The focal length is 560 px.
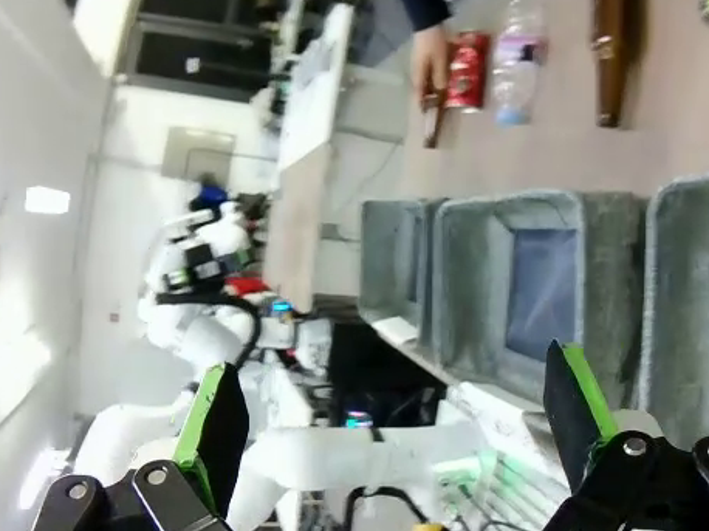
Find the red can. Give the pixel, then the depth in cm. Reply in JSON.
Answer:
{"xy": [465, 70], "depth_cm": 84.2}

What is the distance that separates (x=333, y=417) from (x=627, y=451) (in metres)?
2.574

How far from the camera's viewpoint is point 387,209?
1008mm

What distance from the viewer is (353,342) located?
2095mm

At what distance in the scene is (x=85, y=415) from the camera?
5.547 m

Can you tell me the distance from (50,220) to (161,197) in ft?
5.112

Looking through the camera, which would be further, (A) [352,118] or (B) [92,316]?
(B) [92,316]

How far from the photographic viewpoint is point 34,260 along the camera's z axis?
13.566ft

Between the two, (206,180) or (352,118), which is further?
(206,180)

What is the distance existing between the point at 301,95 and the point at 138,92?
12.770 ft

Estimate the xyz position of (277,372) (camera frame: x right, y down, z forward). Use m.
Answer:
(-0.349, 0.487, 2.534)

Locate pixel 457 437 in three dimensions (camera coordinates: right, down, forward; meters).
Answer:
(0.191, 0.324, 1.018)

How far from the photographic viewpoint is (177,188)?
5.894 m

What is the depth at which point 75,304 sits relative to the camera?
216.36 inches

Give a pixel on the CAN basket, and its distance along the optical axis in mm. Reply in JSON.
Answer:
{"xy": [681, 256], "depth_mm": 375}

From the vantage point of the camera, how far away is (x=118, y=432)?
0.956 m

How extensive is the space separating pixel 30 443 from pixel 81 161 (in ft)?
9.102

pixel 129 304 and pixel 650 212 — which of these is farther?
pixel 129 304

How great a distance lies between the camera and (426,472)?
3.222 ft
